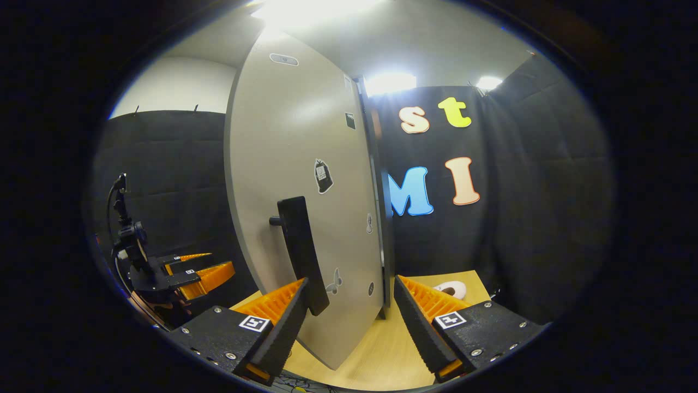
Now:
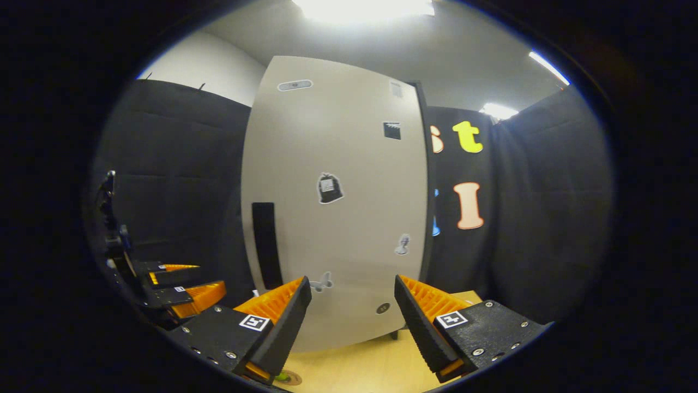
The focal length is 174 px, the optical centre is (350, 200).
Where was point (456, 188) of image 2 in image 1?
[447, 164]
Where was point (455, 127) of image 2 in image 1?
[440, 105]
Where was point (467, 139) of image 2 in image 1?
[454, 114]
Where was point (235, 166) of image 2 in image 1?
hidden
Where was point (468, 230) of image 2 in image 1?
[464, 206]
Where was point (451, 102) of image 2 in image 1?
[435, 81]
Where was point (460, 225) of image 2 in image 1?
[455, 201]
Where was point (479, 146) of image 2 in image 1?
[467, 120]
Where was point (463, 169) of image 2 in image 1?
[453, 145]
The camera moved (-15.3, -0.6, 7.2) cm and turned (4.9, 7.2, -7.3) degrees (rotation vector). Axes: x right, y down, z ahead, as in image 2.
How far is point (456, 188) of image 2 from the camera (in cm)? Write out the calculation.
Same point in image 1: (447, 164)
Lens distortion: too large to triangulate
Estimated depth: about 86.2 cm
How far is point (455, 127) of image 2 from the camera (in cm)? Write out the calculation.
Same point in image 1: (440, 105)
Lens distortion: too large to triangulate
Estimated depth: about 93.7 cm
